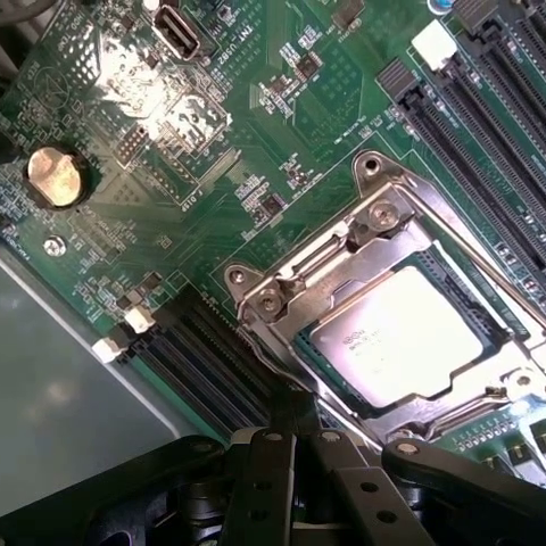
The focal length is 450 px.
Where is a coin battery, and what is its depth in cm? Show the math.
Pixel: (56, 176)
Endpoints: (39, 148), (82, 201)
Apparent size = √((82 - 39)² + (201 - 148)²) = 68 px
Real size ≈ 2.1 cm
Distance from the camera = focal length · real size / apparent size = 450 · 2.1 / 68 = 13.9 cm
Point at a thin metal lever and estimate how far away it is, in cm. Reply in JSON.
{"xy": [320, 263], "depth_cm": 13.8}
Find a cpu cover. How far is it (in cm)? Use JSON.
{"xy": [345, 246], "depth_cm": 13.4}
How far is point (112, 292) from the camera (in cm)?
16.8
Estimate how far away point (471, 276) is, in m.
0.13
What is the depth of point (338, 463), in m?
0.10
